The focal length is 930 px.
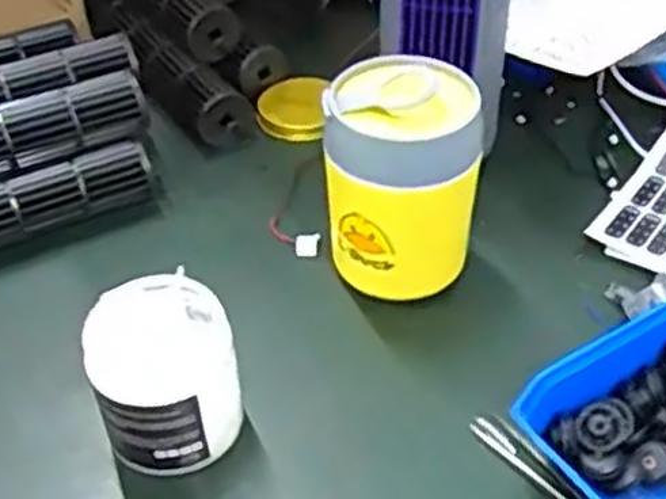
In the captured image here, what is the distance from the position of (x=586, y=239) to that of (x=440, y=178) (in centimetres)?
15.8

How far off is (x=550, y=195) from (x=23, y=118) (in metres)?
0.368

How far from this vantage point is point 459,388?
21.17 inches

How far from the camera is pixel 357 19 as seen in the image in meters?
0.894

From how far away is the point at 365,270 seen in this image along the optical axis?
58.0cm

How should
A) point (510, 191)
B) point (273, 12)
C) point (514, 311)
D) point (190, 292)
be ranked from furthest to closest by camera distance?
point (273, 12), point (510, 191), point (514, 311), point (190, 292)

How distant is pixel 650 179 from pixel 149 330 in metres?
0.387

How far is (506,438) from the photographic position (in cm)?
51.1

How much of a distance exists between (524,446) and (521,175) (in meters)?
0.251

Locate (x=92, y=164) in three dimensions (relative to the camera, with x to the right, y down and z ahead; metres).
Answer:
(-0.167, -0.059, 0.653)

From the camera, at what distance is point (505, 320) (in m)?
0.570

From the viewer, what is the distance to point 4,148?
629 millimetres

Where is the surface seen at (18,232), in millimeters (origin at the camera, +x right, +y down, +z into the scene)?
(-212, -11, 636)

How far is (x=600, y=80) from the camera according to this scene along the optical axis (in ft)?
2.487

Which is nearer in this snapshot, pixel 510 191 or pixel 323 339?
pixel 323 339

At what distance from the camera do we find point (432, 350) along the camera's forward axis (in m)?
0.566

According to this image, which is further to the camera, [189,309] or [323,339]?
[323,339]

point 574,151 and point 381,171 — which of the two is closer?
point 381,171

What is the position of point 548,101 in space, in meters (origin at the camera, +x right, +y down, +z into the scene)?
(0.177, -0.122, 0.760)

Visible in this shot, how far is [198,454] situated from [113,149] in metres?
0.254

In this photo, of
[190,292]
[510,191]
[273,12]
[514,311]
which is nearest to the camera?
[190,292]

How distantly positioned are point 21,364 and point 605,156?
43.9 centimetres

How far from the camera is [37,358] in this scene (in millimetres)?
581
